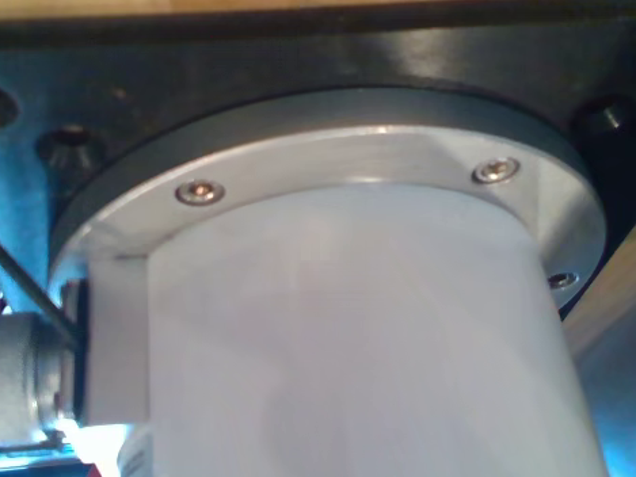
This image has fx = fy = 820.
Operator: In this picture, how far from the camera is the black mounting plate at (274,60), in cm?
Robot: It's about 12.8 cm away.
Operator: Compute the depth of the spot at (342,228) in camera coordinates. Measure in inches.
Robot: About 5.5 in from the camera.
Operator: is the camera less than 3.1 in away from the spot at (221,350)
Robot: nope
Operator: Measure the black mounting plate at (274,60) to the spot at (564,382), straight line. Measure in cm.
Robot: That's roughly 7.4 cm.
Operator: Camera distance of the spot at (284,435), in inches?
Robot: The depth is 4.8 in.
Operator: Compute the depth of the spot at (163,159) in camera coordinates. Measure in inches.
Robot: Somewhere near 5.4 in.
